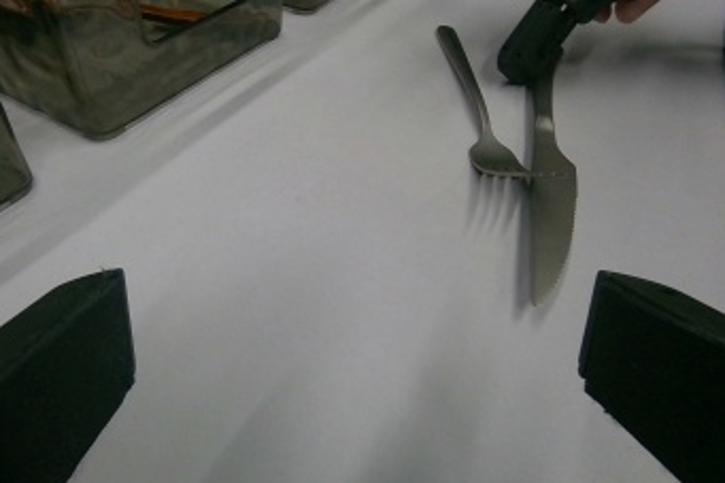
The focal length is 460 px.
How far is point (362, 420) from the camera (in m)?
0.132
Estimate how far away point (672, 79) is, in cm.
29.1
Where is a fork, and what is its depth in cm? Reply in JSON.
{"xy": [494, 162], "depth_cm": 21.3}
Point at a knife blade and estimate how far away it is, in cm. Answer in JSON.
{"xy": [553, 173], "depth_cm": 21.1}
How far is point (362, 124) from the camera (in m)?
0.230
